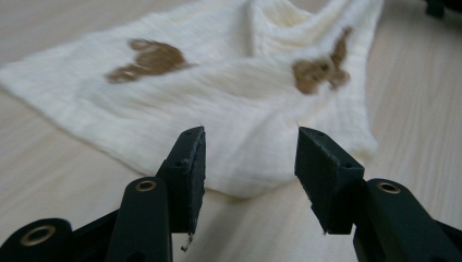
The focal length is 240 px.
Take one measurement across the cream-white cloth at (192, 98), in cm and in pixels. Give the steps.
Actual size ≈ 26.8 cm
Edge pixels: (22, 98), (364, 98)
Apparent size = 364 - 22 = 342 px
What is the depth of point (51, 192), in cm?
13.5
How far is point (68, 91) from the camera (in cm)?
17.5
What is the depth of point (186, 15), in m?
0.244
